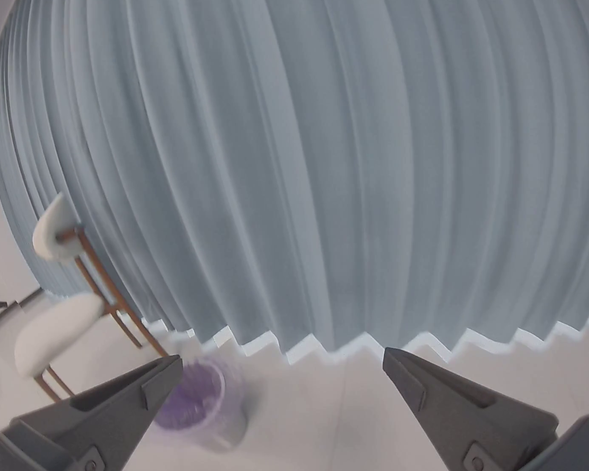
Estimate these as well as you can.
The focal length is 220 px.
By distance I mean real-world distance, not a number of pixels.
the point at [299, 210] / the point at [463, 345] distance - 29.3 inches
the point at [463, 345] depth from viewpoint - 23.9 inches
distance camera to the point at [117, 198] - 26.4 inches
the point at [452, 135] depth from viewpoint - 16.5 inches
